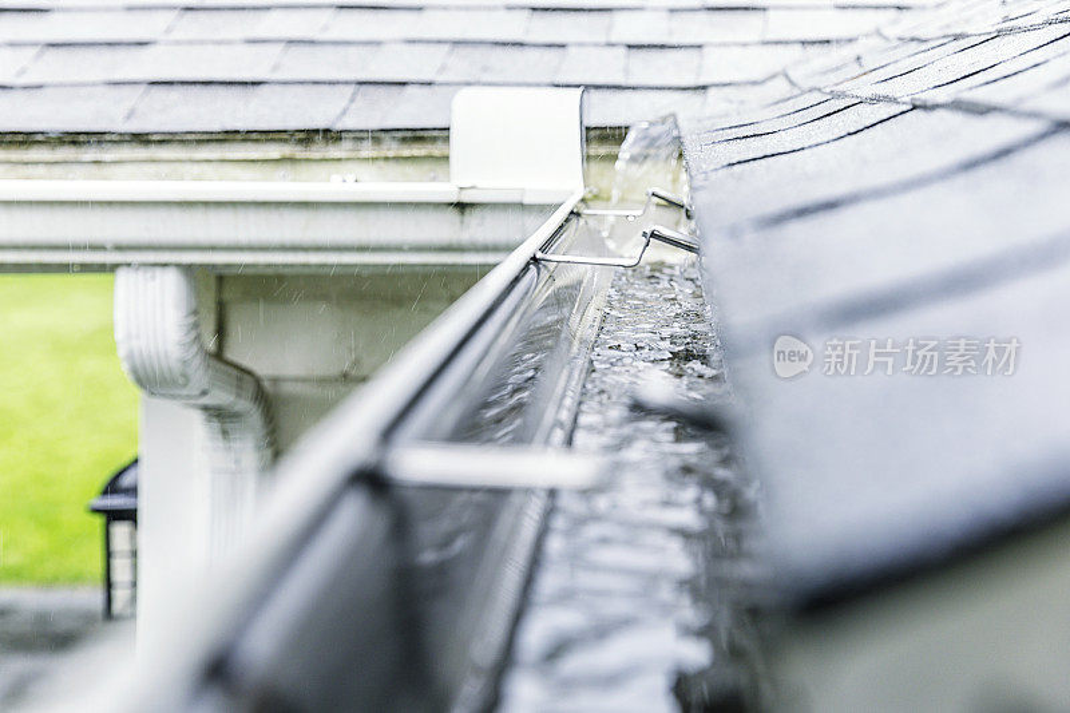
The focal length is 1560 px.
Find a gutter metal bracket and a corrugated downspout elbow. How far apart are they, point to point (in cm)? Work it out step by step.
Gutter metal bracket: at (625, 261), depth ≈ 121.6 cm
Corrugated downspout elbow: at (195, 384), depth ≈ 155.1 cm
Offset in the image plane ≈ 42.1 cm
Depth offset = 155.1 − 121.6 = 33.5 cm
Total distance = √(offset in the image plane² + depth offset²) = √(42.1² + 33.5²) = 53.8 cm
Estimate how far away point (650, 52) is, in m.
1.770
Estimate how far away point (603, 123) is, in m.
1.651
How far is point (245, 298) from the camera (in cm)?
170.0
